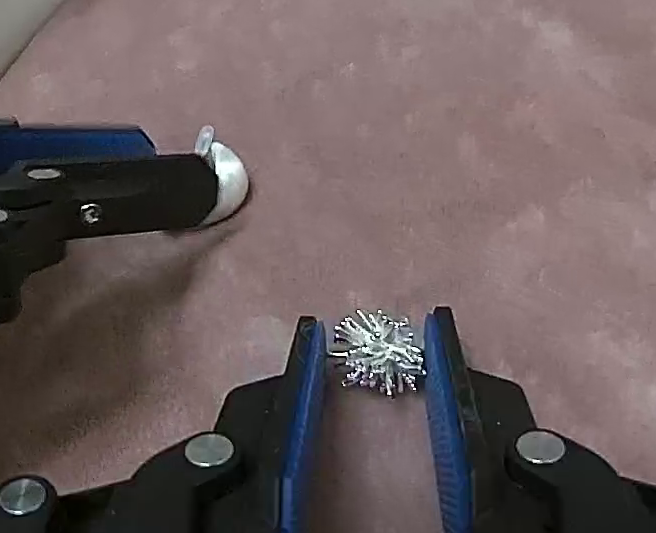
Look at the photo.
(1) Compared with point (492,448), is point (628,316) closer to the camera?
Solution: no
(2) Compared with point (98,103), is point (332,414) closer to the camera?
Solution: yes
(3) Compared with point (390,115), is point (295,9) closer to the camera?
Solution: no
(4) I'd like the distance from the camera to point (414,456). Measure in mm. A rough figure will do. Leave out the unit.
Solution: 113
